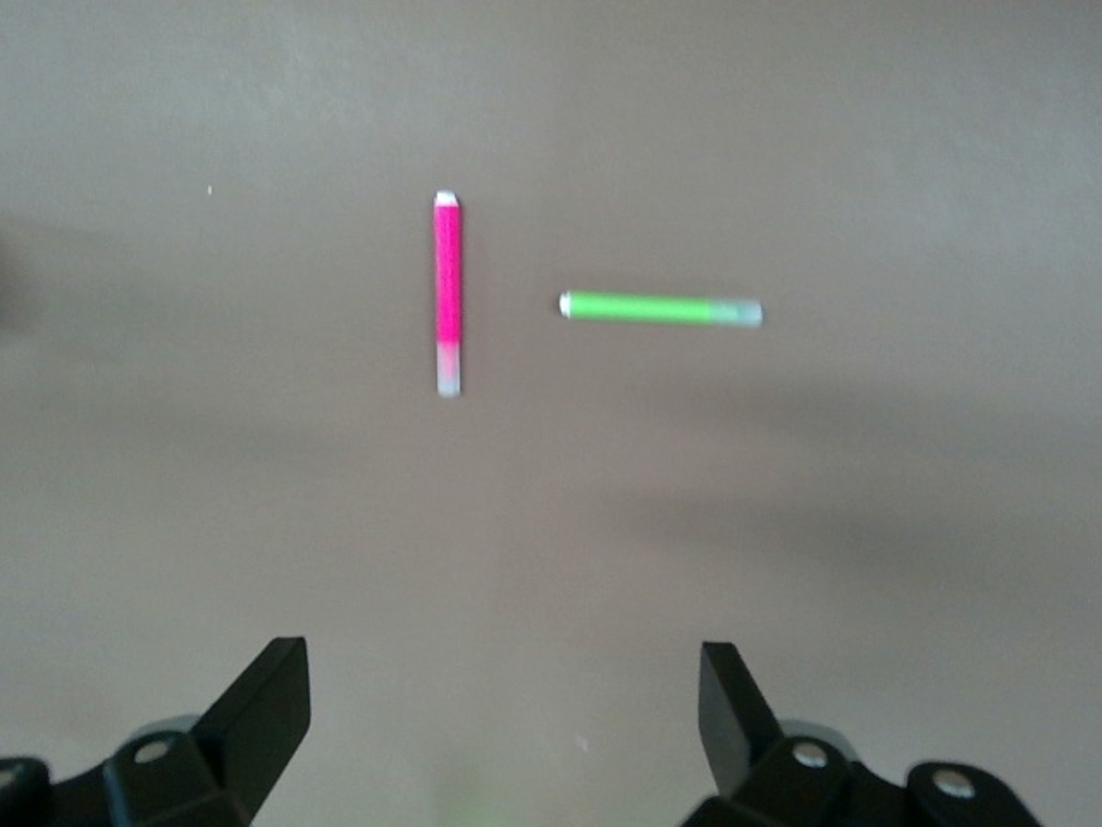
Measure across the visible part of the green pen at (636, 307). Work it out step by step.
Actual size ≈ 13.5 cm
Endpoints: (560, 304), (761, 314)
Size in pixels = sqrt((761 - 560)^2 + (314 - 304)^2) = 201 px
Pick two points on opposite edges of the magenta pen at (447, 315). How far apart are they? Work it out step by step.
Actual size ≈ 13.8 cm
Endpoints: (447, 192), (447, 397)
Size in pixels = 397 - 192 = 205 px
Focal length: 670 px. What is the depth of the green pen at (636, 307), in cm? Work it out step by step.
Distance = focal length * actual size / size in pixels = 670 * 13.5 / 201 = 45.0 cm
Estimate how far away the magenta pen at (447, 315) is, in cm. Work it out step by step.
Distance = focal length * actual size / size in pixels = 670 * 13.8 / 205 = 45.1 cm
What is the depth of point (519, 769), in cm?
56.9
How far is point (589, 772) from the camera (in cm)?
56.7
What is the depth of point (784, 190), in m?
0.425
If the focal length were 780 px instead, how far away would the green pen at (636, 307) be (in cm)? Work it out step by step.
Distance = focal length * actual size / size in pixels = 780 * 13.5 / 201 = 52.4 cm
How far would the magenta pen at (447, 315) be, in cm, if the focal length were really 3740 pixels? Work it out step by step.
Distance = focal length * actual size / size in pixels = 3740 * 13.8 / 205 = 251.8 cm
